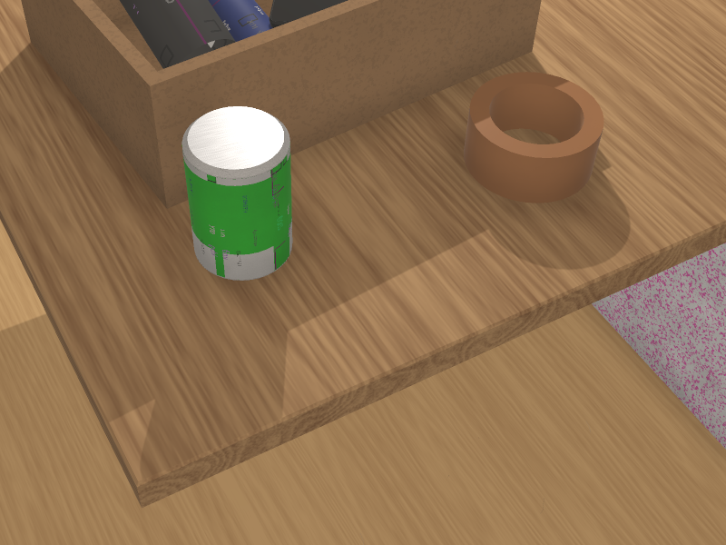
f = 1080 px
i need the depth for the spot at pixel (159, 244)
(A) 0.820 m (B) 0.269 m (C) 0.470 m (D) 0.154 m
=> (A)
In this picture, how far from the camera is the spot at pixel (253, 14)?
(A) 1.404 m (B) 2.170 m (C) 0.909 m
=> (C)
Please verify whether the lens is less than 0.4 m from the can at (239, 192).
(A) Yes (B) No
=> (B)
How far does the camera sit from the spot at pixel (296, 155)?
(A) 2.496 m (B) 0.893 m (C) 1.493 m
=> (B)
What distance is the spot at pixel (320, 520) from the camera at?
(A) 1.373 m (B) 6.138 m (C) 2.902 m
=> (A)
